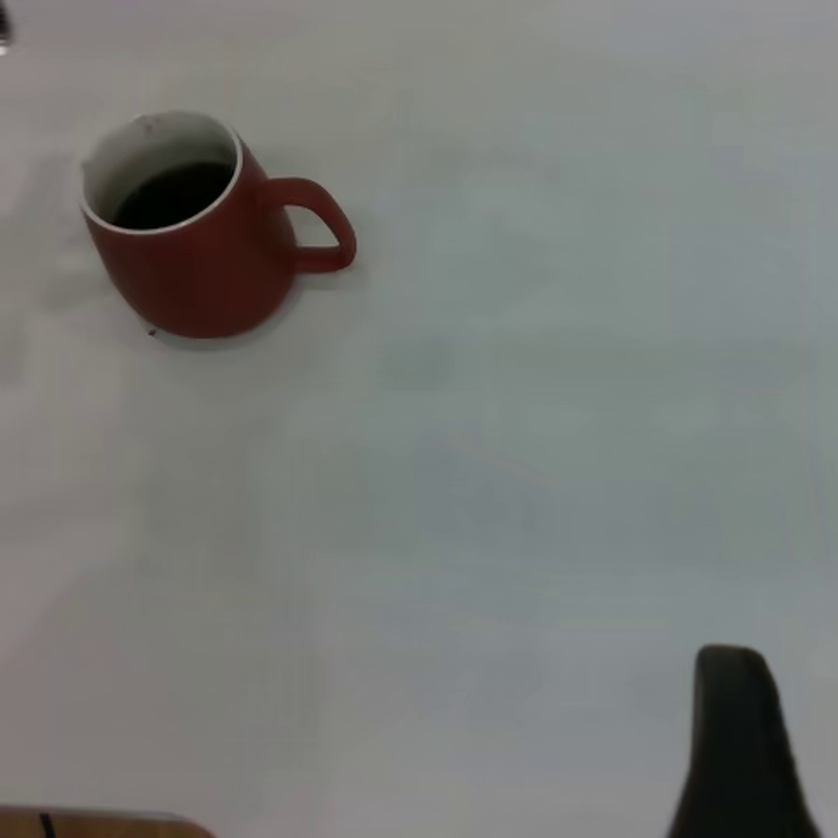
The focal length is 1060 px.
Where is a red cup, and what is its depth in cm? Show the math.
Location: (189, 245)
Edges: (110, 278), (266, 176)
Span in pixels = sqrt((266 - 110)**2 + (278 - 176)**2) = 186 px
Actual span ~ 9.4 cm
Distance = focal length * actual span / span in pixels = 1060 * 9.4 / 186 = 53.6 cm
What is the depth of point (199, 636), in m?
0.485
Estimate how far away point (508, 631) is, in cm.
48.4
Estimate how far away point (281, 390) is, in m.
0.549
